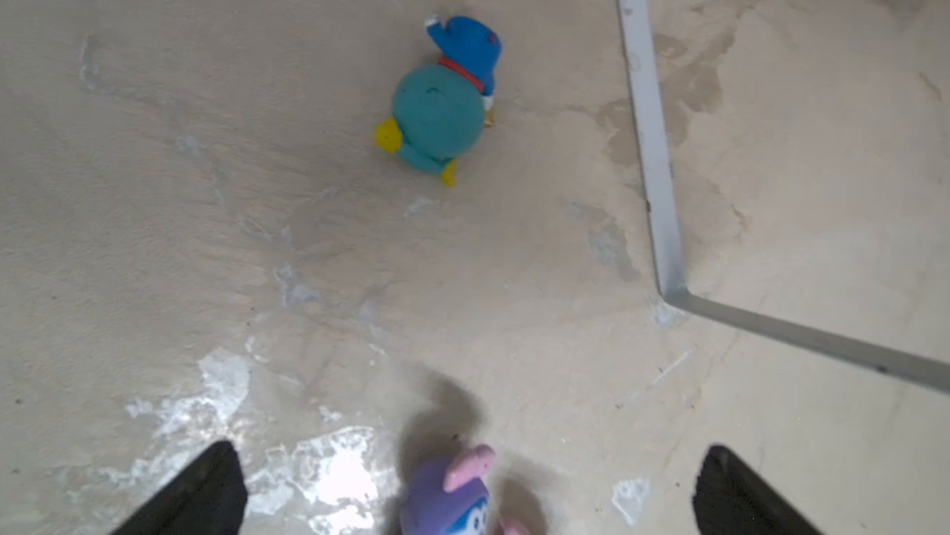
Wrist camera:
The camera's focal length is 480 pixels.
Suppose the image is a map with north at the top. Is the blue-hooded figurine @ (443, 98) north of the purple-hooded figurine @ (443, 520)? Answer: Yes
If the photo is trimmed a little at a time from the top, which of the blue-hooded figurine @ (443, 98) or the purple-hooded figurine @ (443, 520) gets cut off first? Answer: The blue-hooded figurine
